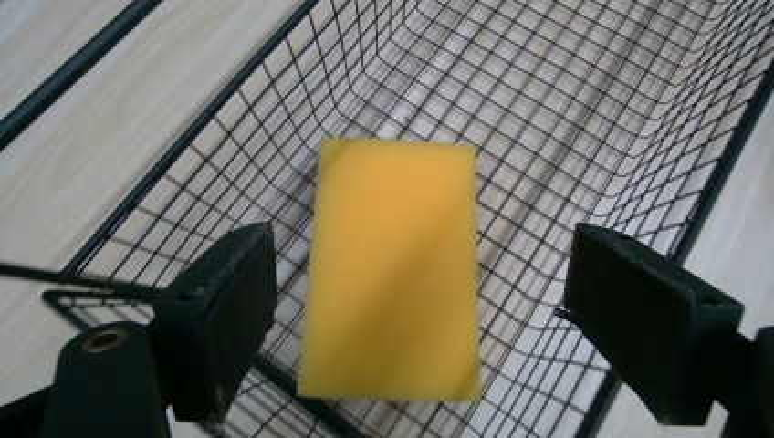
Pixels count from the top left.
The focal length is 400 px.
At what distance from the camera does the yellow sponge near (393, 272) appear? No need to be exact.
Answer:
about 16 centimetres
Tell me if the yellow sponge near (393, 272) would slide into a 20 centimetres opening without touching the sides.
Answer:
yes
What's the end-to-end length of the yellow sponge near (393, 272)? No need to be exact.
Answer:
about 10 centimetres
